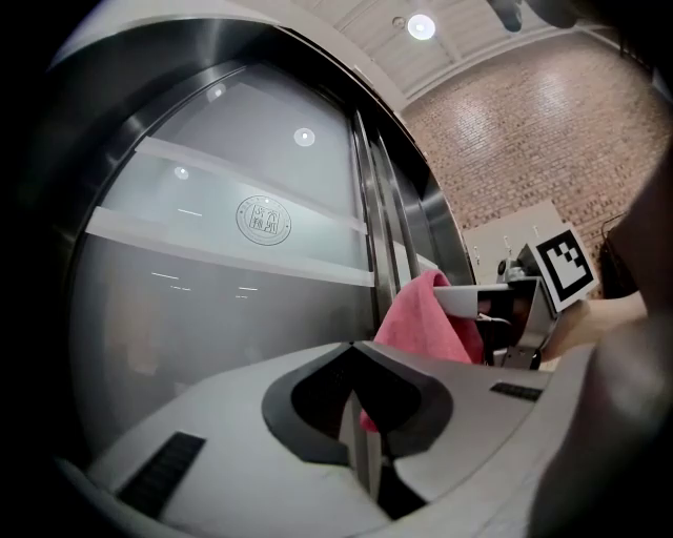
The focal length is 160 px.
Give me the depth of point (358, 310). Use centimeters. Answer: about 45.3 cm
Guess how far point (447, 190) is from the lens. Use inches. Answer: about 69.8 in
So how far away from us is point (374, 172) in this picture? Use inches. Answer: about 22.8 in
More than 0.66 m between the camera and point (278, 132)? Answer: nope
